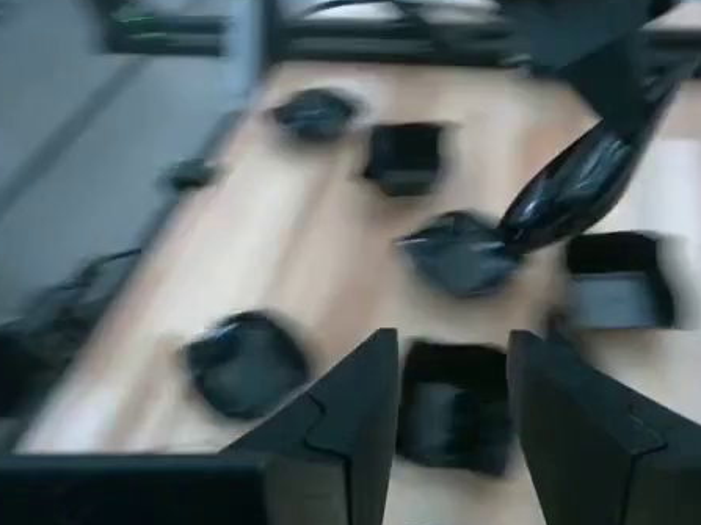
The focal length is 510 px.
| lens-to-surface at x=160, y=359 distance | 43 cm |
| far object the surface at x=148, y=32 vs the surface at x=137, y=318 | the surface at x=148, y=32 |
| depth at the surface at x=439, y=409 | 35 cm |
| the surface at x=300, y=204 distance from the square plate seen at x=452, y=405 | 26 cm |
